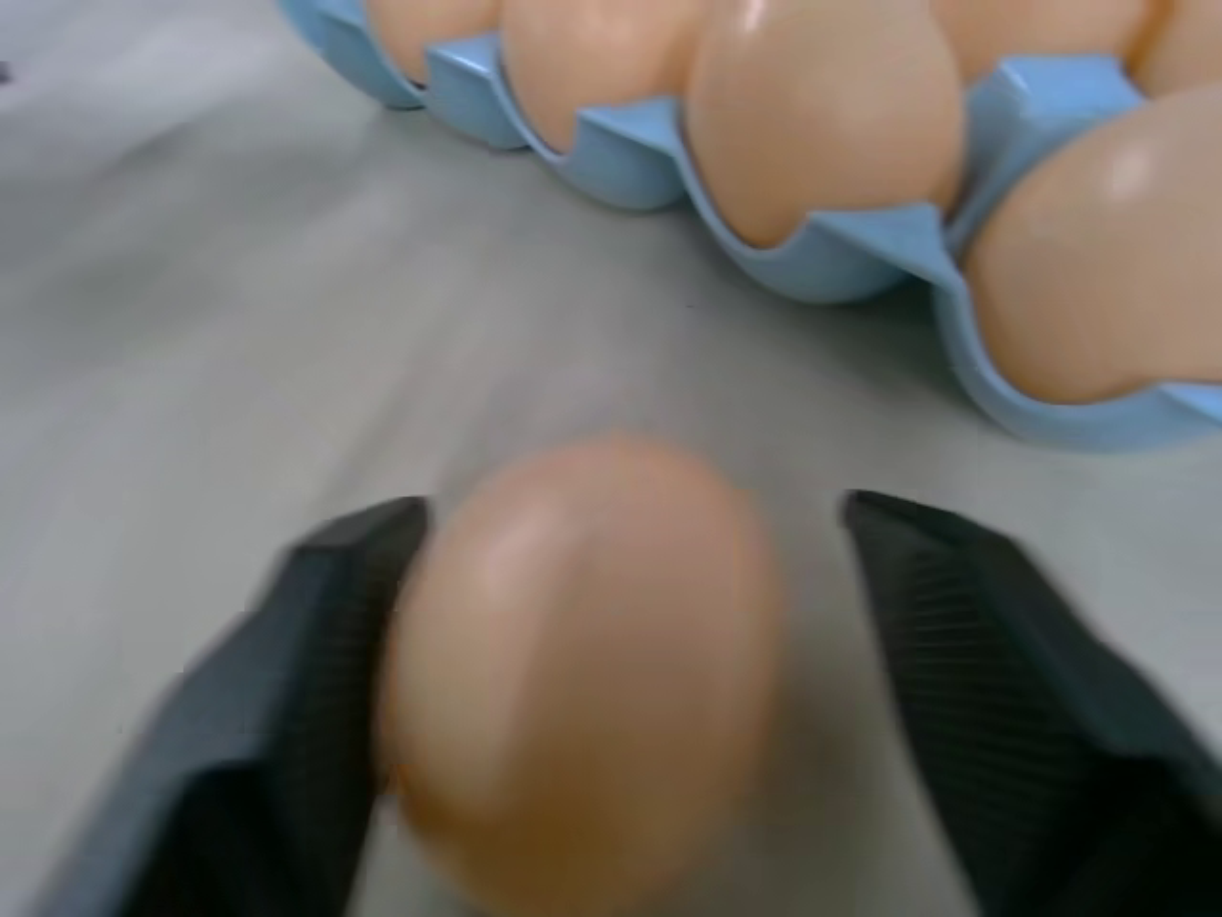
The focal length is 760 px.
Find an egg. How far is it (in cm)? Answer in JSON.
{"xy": [583, 648], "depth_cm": 7.0}
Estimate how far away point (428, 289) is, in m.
0.155
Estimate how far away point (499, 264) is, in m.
0.156
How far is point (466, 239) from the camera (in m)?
0.163
